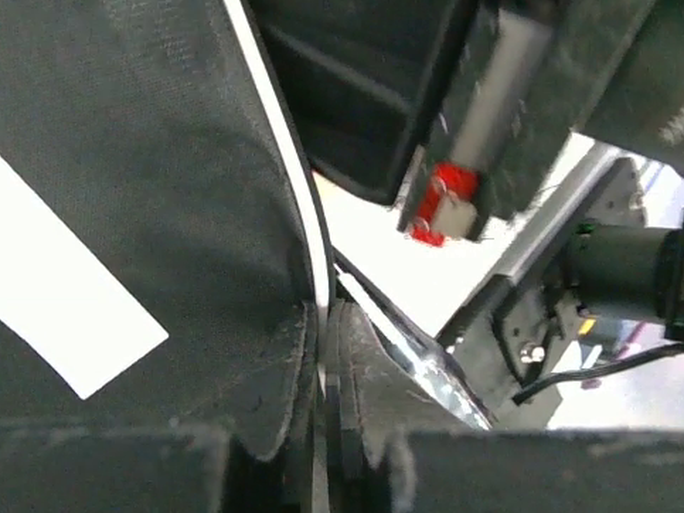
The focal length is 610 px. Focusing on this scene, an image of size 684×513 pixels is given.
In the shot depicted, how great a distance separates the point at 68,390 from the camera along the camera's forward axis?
0.170 meters

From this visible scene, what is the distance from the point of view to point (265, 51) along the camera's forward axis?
0.130 metres

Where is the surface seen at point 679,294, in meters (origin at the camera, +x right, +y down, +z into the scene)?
(0.194, 0.021, 0.351)

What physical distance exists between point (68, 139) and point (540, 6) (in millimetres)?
117

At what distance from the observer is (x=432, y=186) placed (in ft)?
0.378

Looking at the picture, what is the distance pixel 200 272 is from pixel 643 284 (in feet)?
1.014

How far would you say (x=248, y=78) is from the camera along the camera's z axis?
0.444 ft

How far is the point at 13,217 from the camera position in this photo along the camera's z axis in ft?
0.518

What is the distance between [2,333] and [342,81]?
0.116m

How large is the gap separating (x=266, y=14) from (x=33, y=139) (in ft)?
0.233

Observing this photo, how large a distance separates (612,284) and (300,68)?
0.325m

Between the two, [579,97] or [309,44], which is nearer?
[579,97]

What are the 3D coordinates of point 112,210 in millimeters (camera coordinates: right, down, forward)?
(-61, -12, 160)

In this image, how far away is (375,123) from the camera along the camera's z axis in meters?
0.126

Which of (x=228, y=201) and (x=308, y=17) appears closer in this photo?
(x=308, y=17)

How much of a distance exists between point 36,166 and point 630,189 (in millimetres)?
430

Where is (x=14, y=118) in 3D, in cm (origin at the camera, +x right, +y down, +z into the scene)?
(-8.2, -3.5, 15.0)

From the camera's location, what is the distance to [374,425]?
0.250ft

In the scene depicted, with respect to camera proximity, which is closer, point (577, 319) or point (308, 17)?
point (308, 17)

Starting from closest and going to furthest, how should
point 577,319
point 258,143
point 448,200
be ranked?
point 448,200, point 258,143, point 577,319

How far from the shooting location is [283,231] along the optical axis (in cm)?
15.0

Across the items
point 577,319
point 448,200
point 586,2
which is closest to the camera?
point 586,2

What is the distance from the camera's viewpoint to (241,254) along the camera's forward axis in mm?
157
